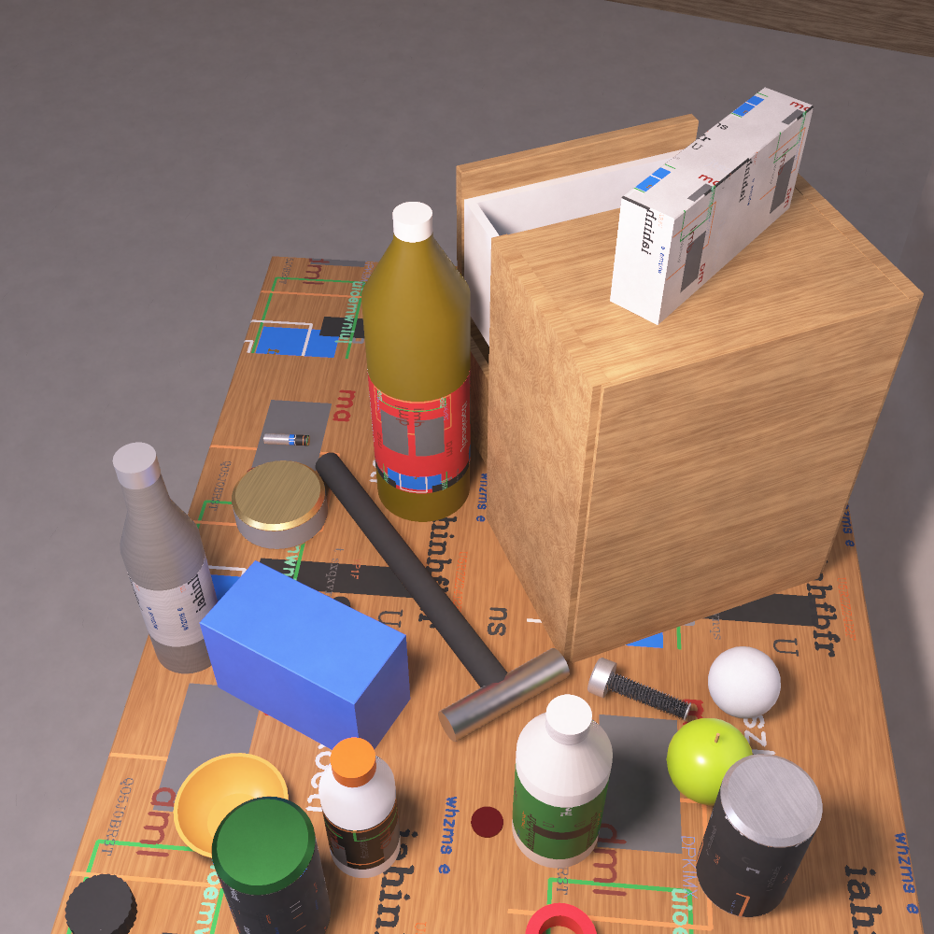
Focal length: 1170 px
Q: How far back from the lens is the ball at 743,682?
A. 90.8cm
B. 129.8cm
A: A
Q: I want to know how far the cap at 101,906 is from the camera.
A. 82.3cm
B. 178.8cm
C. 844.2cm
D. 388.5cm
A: A
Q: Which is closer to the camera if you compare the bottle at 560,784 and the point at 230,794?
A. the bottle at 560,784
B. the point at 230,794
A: A
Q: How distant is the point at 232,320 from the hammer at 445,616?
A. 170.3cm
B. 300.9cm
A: A
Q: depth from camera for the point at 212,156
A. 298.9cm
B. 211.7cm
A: A
